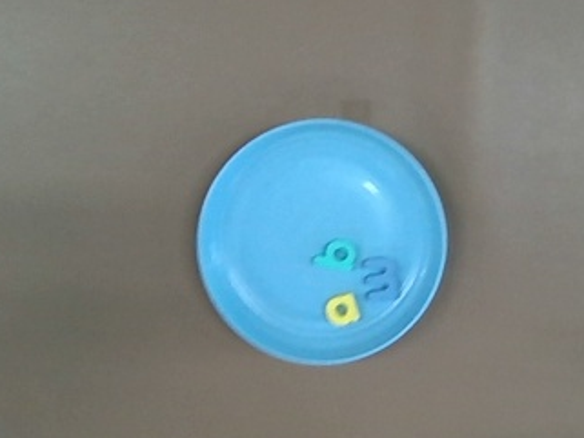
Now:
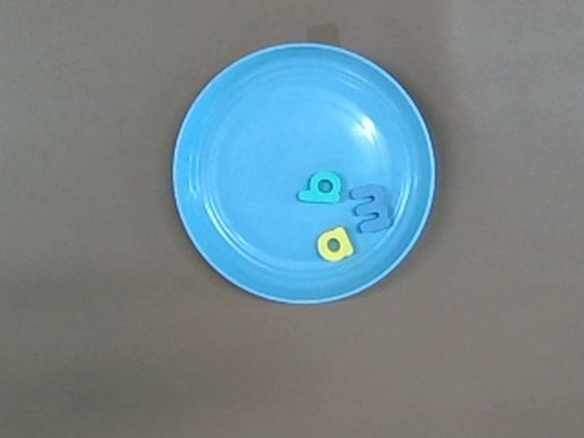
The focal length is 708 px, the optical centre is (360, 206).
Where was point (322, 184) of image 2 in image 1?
[338, 252]
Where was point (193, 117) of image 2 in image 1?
[223, 177]
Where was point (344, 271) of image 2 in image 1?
[349, 335]
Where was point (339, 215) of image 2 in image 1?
[350, 282]
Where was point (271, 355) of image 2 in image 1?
[270, 405]
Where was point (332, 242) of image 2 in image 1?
[340, 307]
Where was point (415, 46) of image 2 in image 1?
[441, 131]
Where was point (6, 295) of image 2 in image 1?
[25, 320]
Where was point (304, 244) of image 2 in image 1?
[314, 306]
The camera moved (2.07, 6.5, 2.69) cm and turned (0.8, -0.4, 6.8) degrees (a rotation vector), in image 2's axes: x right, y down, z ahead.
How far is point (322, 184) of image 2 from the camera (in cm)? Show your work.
In image 1: (338, 252)
Lens distortion: small
Without the rotation = (338, 252) rotated by (-0.8, 0.4, -6.8) degrees = (349, 264)
Parallax in y = 264 - 184 = 80 px
Pixels from centre = 264 - 206 = 58 px
Depth = (focal length · move down - pixels from centre · move ahead) / parallax = (708 · 6.5 - 58 · 2.69) / 80 = (4602 - 156.02) / 80 = 4445.98 / 80 = 55.6 cm
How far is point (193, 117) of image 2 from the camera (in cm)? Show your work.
In image 1: (223, 177)
Lens distortion: small
Without the rotation = (223, 177) rotated by (-0.8, 0.4, -6.8) degrees = (226, 203)
Parallax in y = 203 - 117 = 86 px
Pixels from centre = 203 - 206 = -3 px
Depth = (focal length · move down - pixels from centre · move ahead) / parallax = (708 · 6.5 - (-3) · 2.69) / 86 = (4602 - (-8.07)) / 86 = 4610.07 / 86 = 53.6 cm
